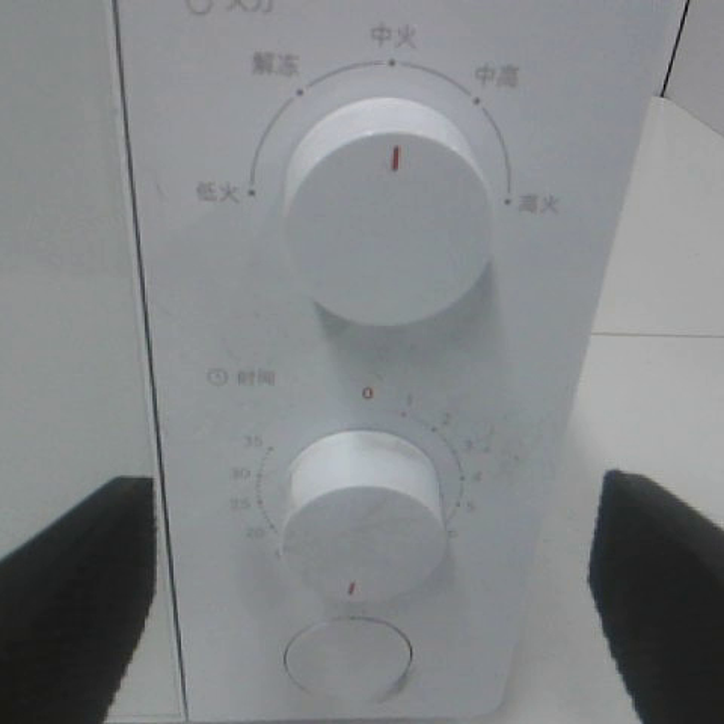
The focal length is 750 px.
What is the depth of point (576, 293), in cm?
15.6
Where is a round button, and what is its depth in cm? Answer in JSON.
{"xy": [346, 659], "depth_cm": 21.4}
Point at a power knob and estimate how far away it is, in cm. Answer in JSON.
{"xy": [386, 210], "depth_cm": 12.7}
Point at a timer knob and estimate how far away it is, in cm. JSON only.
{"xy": [364, 515], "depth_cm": 16.2}
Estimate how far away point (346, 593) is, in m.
0.175
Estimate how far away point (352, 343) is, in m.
0.159
